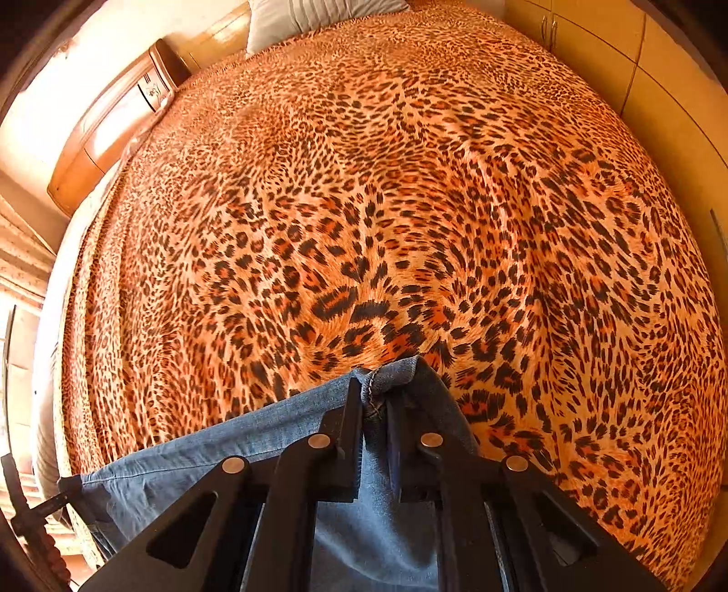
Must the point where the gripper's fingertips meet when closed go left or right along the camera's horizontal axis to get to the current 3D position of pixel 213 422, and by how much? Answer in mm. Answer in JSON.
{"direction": "left", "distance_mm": 127}

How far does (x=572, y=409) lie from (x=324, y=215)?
22.6 cm

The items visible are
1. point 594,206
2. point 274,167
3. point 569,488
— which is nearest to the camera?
point 569,488

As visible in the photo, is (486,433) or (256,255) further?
(256,255)

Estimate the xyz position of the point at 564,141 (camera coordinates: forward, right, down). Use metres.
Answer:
(0.186, 0.191, -0.167)

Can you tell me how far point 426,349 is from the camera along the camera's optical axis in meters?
0.167

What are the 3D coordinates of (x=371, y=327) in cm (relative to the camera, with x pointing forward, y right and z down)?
(17.9, 0.1, 1.0)

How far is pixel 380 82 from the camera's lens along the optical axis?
0.272 meters

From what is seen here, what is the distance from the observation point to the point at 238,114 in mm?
352

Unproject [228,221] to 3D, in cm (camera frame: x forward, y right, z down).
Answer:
(24.6, -14.3, -9.2)

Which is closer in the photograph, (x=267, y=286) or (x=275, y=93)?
(x=267, y=286)

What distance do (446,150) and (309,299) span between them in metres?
0.174

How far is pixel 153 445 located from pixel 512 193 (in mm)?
394

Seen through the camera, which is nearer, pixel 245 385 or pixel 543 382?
pixel 543 382

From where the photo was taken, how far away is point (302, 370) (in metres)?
0.180

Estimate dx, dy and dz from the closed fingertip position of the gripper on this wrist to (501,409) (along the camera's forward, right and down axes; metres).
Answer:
(0.015, 0.076, 0.020)

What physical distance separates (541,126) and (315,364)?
30.4cm

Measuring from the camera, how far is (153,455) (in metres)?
0.177

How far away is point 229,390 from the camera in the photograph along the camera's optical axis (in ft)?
0.630

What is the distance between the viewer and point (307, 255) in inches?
8.09

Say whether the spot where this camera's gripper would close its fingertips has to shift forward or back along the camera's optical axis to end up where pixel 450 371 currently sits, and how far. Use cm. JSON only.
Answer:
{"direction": "forward", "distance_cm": 3.0}

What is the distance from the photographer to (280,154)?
0.865 feet

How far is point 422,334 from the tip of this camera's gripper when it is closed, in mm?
56

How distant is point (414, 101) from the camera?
24.2cm

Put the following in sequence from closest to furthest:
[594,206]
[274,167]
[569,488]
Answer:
[569,488] < [594,206] < [274,167]

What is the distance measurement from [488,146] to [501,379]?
0.197m

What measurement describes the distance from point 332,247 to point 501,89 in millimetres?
282
